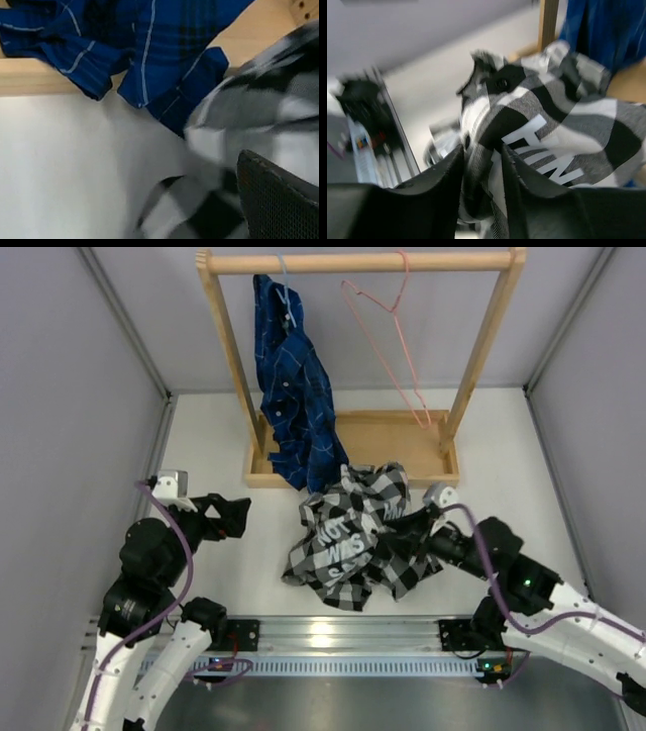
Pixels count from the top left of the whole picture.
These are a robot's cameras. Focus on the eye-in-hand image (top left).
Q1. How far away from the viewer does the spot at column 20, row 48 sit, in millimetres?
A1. 458 millimetres

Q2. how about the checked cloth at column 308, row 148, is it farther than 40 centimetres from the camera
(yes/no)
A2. no

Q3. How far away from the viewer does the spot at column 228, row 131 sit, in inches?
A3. 13.4 inches

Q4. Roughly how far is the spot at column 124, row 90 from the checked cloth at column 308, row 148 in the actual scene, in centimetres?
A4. 20.4 centimetres

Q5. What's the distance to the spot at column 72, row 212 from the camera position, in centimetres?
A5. 42.4 centimetres

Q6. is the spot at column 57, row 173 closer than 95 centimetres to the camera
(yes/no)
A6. yes

